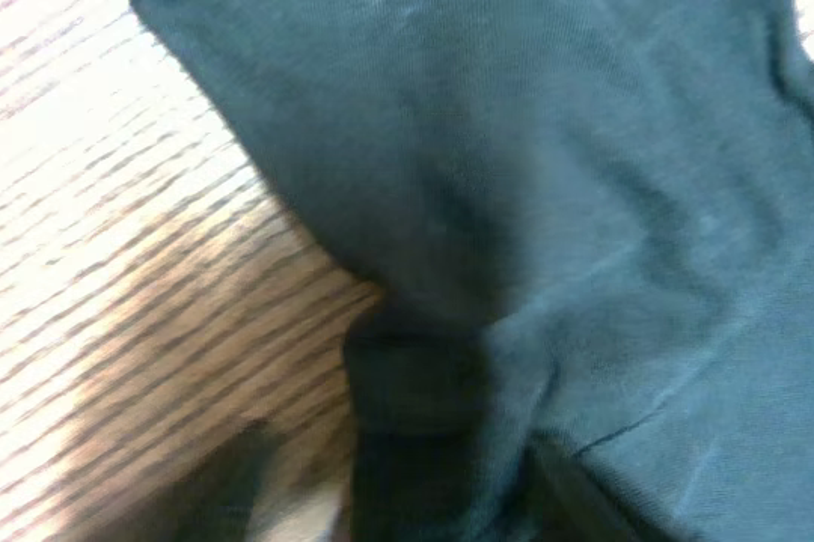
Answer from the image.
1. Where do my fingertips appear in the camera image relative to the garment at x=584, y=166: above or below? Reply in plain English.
The fingertips appear below the garment at x=584, y=166 in the camera image.
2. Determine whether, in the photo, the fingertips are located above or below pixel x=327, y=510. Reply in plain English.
The fingertips appear above pixel x=327, y=510 in the photo.
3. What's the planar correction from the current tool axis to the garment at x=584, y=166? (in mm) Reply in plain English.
The in-plane displacement from the gripper axis to the garment at x=584, y=166 amounts to 38 mm to the right and 48 mm up.
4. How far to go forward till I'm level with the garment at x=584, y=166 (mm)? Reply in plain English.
Projected onto the approach axis, the distance from the fingertips to the garment at x=584, y=166 comes to 26 mm.
